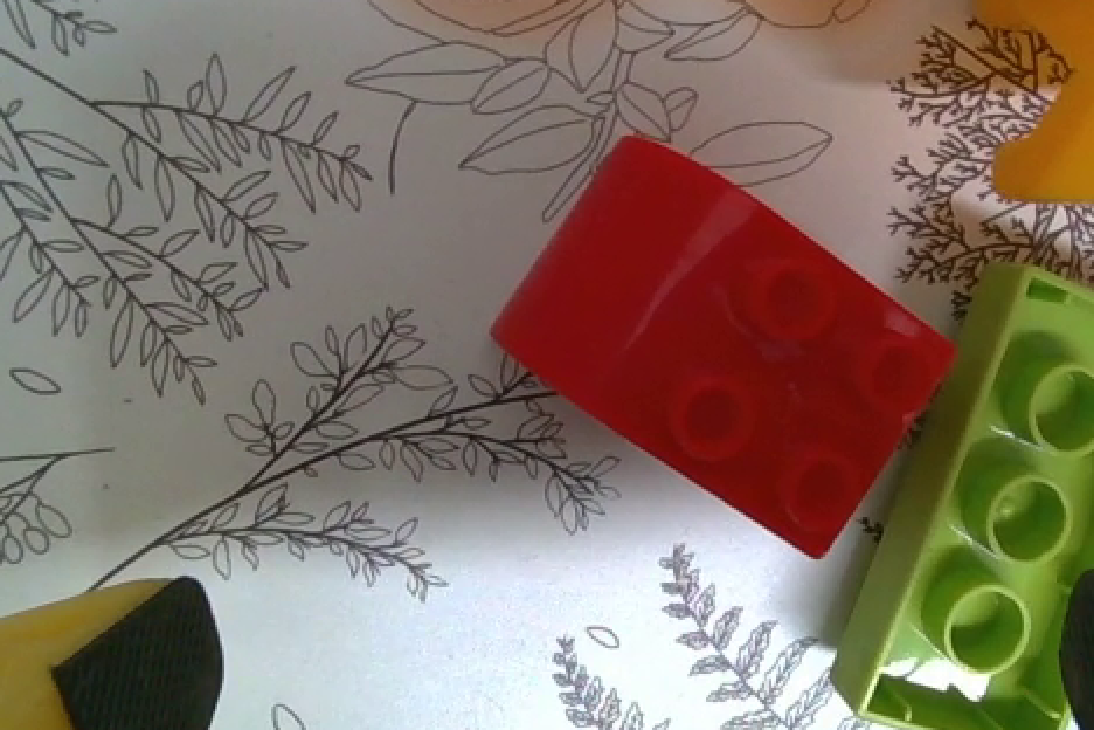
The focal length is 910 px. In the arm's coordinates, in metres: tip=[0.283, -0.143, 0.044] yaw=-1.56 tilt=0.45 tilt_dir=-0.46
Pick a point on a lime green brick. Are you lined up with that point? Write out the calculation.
Lime green brick: at (1025, 506)
Going straight down, the gripper lands at: (587, 524)
Gap right in the picture ≈ 0.060 m
Gap up in the picture ≈ 0.000 m
Picture right, in the arm's axes = (cos(yaw), sin(yaw)) = (cos(-1.56), sin(-1.56)) = (0.011, -1.000)
Picture up, in the arm's axes = (-sin(yaw), cos(yaw)) = (1.000, 0.011)
Move = gap right * picture right + gap up * picture up = 0.060 * (0.011, -1.000) + 0.000 * (1.000, 0.011) = (0.001, -0.060) m
New position = tip + move = (0.283, -0.143) + (0.001, -0.060) = (0.284, -0.203) m
Length of the move = sqrt(0.001^2 + (-0.060)^2) = 0.060 m
Lined up (within 0.02 m)? 0.060 >= 0.02, so no
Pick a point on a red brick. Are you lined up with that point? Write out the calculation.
Red brick: at (721, 342)
Going straight down, the gripper lands at: (587, 524)
Gap right in the picture ≈ 0.012 m
Gap up in the picture ≈ 0.026 m
Picture right, in the arm's axes = (cos(yaw), sin(yaw)) = (cos(-1.56), sin(-1.56)) = (0.011, -1.000)
Picture up, in the arm's axes = (-sin(yaw), cos(yaw)) = (1.000, 0.011)
Move = gap right * picture right + gap up * picture up = 0.012 * (0.011, -1.000) + 0.026 * (1.000, 0.011) = (0.026, -0.012) m
New position = tip + move = (0.283, -0.143) + (0.026, -0.012) = (0.309, -0.155) m
Length of the move = sqrt(0.026^2 + (-0.012)^2) = 0.029 m
Lined up (within 0.02 m)? 0.029 >= 0.02, so no
